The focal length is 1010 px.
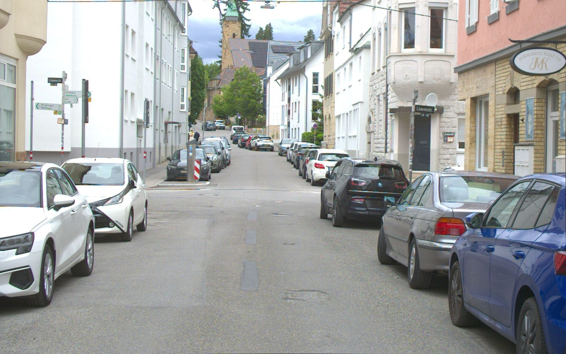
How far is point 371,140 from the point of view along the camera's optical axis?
5566cm

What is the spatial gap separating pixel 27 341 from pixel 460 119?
33.4 m

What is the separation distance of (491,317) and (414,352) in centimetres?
74

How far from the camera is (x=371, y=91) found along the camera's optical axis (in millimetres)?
56081

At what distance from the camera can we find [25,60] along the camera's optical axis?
24.3 meters

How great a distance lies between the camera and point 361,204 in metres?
21.9

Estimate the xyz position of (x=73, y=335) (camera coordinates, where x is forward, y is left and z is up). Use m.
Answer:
(8.60, 1.77, -1.37)

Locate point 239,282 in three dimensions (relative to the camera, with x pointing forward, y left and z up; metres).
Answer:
(12.20, 0.50, -1.30)

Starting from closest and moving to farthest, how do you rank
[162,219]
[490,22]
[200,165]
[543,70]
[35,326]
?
1. [35,326]
2. [543,70]
3. [162,219]
4. [490,22]
5. [200,165]

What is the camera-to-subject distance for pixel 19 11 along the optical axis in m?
21.7

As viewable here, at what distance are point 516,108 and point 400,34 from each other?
18130mm

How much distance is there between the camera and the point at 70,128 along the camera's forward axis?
4077 cm

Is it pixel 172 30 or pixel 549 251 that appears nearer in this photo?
pixel 549 251

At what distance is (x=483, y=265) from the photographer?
8232 millimetres

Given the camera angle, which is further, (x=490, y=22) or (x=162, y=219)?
(x=490, y=22)

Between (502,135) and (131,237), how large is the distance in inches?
403

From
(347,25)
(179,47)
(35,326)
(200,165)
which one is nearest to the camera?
(35,326)

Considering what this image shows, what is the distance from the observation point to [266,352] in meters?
7.86

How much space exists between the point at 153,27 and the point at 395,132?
43.8 ft

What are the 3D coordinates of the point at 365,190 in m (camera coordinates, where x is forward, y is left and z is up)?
(21.89, -1.83, -0.37)

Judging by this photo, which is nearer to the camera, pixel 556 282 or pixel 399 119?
pixel 556 282

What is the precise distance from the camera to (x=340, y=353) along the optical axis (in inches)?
313

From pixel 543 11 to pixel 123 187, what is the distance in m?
9.19
